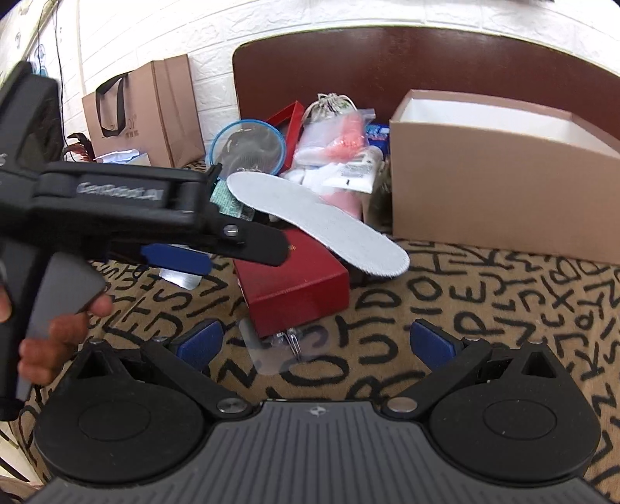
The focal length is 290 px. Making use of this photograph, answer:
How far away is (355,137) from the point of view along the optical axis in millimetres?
324

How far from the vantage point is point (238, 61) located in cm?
47.4

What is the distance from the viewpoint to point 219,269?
0.259 m

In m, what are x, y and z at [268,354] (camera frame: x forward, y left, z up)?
(0.179, 0.032, -0.067)

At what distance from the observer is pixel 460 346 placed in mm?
92

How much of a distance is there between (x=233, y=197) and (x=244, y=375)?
192mm

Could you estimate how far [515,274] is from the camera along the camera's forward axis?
0.214 metres

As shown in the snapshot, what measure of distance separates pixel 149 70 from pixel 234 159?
0.348 meters

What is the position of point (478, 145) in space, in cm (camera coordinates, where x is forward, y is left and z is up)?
(19.7, -12.9, 8.5)

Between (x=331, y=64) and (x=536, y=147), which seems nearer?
(x=536, y=147)

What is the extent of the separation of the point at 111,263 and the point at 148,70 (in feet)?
1.341

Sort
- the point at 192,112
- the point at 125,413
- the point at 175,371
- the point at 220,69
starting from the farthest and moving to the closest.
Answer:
1. the point at 192,112
2. the point at 220,69
3. the point at 175,371
4. the point at 125,413

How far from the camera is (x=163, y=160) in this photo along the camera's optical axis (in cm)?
53.7

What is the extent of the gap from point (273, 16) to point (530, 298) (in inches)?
23.50

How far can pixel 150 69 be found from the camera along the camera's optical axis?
0.420 metres

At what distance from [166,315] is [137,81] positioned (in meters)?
0.533

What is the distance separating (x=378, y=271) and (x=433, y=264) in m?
0.067

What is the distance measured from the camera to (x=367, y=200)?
0.258 metres

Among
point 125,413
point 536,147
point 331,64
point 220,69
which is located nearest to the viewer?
point 125,413

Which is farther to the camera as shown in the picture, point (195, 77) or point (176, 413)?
point (195, 77)

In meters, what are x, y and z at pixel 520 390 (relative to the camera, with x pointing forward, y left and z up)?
(0.052, -0.050, -0.034)

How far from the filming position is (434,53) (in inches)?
14.13

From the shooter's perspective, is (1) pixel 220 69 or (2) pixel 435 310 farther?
(1) pixel 220 69
